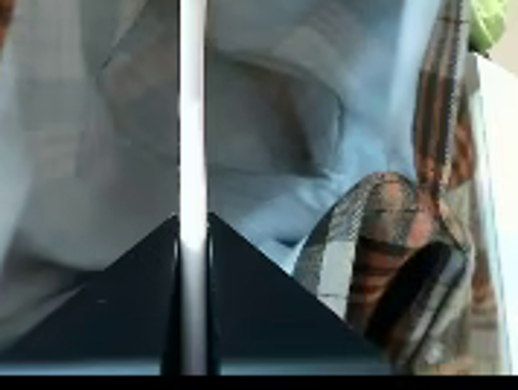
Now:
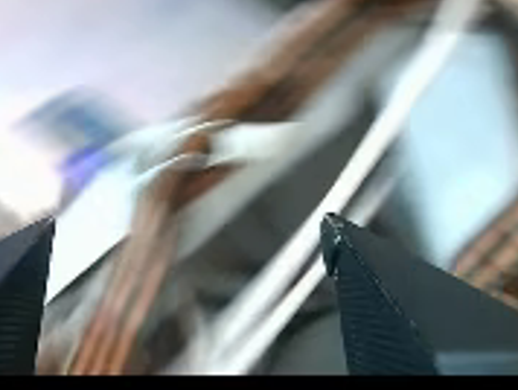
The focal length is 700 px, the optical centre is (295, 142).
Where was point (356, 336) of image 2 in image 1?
on the gripper
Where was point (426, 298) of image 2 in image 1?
on the gripper
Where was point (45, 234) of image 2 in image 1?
on the gripper
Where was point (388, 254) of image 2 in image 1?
on the gripper
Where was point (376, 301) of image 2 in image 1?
on the gripper
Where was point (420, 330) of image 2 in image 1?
on the gripper
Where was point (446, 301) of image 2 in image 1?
on the gripper
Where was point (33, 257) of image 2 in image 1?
on the gripper
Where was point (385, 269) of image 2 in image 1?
on the gripper
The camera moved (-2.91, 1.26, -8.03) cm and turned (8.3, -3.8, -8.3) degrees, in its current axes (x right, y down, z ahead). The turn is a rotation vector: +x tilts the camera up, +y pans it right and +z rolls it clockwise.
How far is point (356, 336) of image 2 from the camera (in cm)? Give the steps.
In image 1: it moves with the camera, so can't triangulate
Estimated depth ≈ 14.3 cm
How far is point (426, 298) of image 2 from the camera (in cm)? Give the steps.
In image 1: it moves with the camera, so can't triangulate
Estimated depth ≈ 11.7 cm
